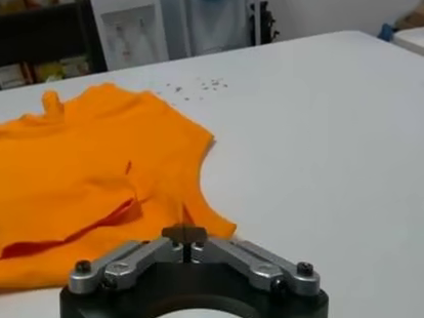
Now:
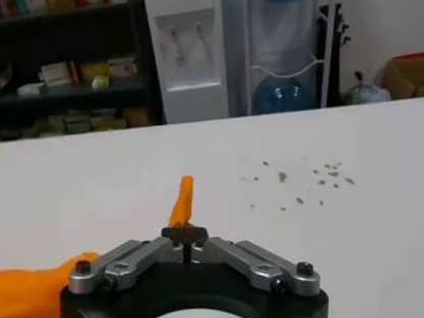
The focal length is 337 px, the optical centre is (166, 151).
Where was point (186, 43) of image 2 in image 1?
[131, 38]
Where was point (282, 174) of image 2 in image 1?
[179, 89]
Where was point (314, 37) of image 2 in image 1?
[249, 32]
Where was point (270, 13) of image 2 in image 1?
[209, 13]
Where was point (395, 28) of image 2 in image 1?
[317, 23]
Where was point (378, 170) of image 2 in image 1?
[247, 79]
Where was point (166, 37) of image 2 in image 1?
[112, 32]
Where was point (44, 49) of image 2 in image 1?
out of view
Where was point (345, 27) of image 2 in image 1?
[272, 21]
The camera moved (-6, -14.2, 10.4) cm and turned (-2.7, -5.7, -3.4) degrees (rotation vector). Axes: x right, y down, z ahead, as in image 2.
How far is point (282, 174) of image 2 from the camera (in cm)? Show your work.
In image 1: (179, 89)
Lens distortion: small
Corrected for the turn = (179, 89) rotated by (2.7, 5.7, 3.4) degrees = (217, 74)
Shift in y = 74 - 174 = -100 px
Pixels from centre = 74 - 151 = -77 px
Depth = (focal length * move down - pixels from centre * move ahead) / shift = (337 * (-14.2) - (-77) * 10.4) / (-100) = (-4785.4 - (-800.8)) / (-100) = -3984.6 / (-100) = 39.8 cm
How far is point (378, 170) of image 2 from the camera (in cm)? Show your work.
In image 1: (247, 79)
Lens distortion: small
Corrected for the turn = (247, 79) rotated by (2.7, 5.7, 3.4) degrees = (289, 66)
Shift in y = 66 - 170 = -104 px
Pixels from centre = 66 - 151 = -85 px
Depth = (focal length * move down - pixels from centre * move ahead) / shift = (337 * (-14.2) - (-85) * 10.4) / (-104) = (-4785.4 - (-884)) / (-104) = -3901.4 / (-104) = 37.5 cm
